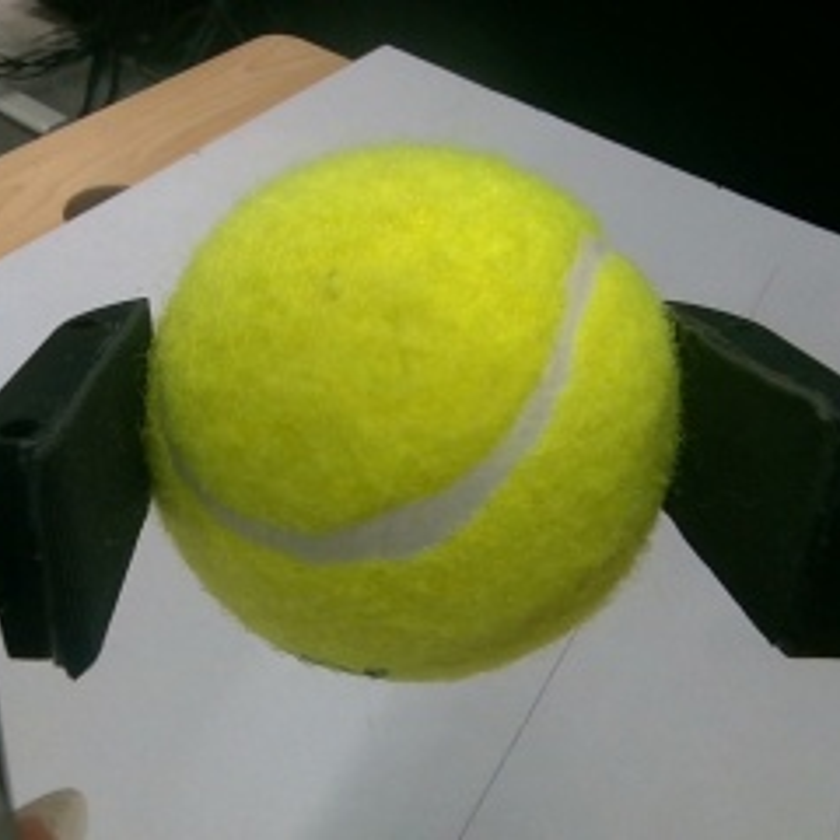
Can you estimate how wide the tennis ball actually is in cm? About 6.2 cm.
